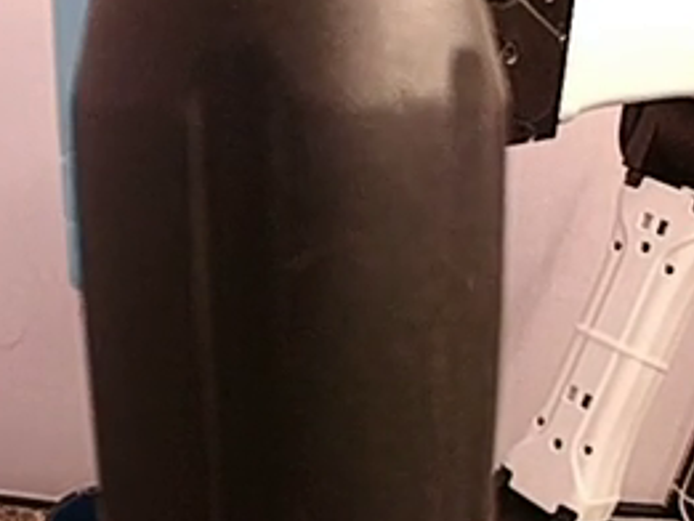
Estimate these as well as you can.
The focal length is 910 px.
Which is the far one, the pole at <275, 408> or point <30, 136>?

point <30, 136>

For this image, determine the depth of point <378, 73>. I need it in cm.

4.2 cm

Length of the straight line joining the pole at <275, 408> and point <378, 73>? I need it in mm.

17 mm

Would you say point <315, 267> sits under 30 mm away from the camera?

nope

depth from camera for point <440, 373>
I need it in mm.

46 mm

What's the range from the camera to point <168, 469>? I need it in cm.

4.5 cm

